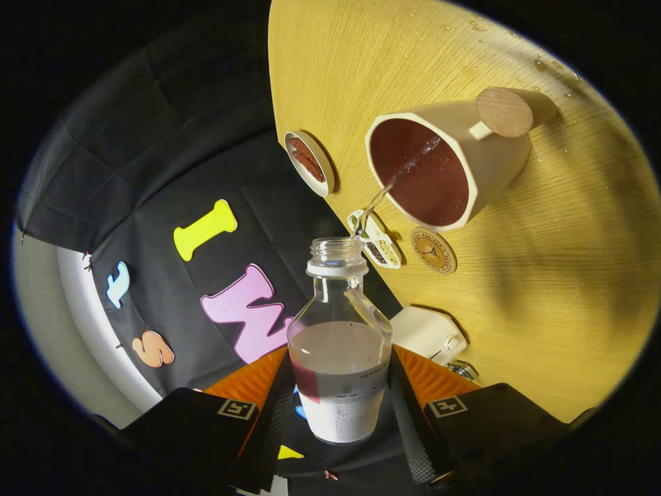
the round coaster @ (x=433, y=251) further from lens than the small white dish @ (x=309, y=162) Nope.
